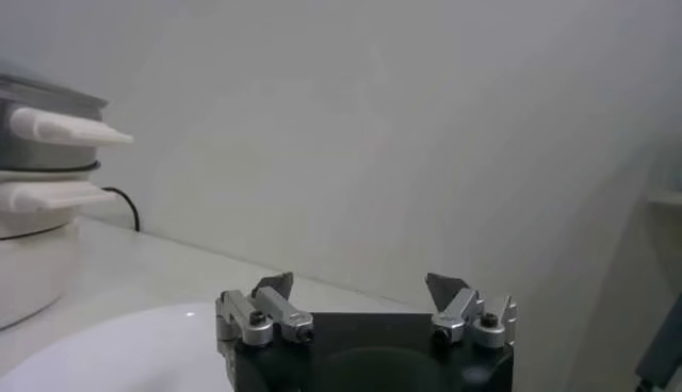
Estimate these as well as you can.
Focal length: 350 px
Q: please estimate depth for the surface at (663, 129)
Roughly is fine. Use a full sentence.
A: From where the picture was taken, the surface at (663, 129) is about 21 inches away.
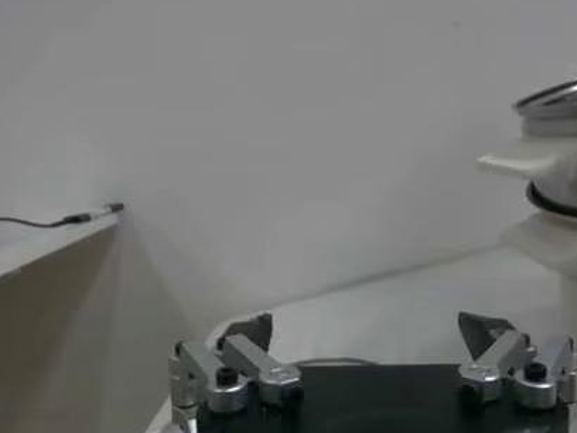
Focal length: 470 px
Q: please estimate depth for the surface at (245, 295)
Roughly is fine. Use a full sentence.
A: From where the picture was taken, the surface at (245, 295) is about 29 inches away.
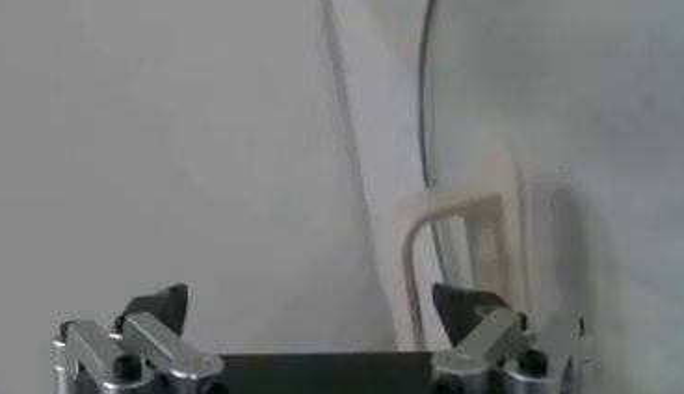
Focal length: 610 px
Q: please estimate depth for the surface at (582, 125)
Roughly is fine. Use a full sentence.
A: From where the picture was taken, the surface at (582, 125) is about 8 inches away.
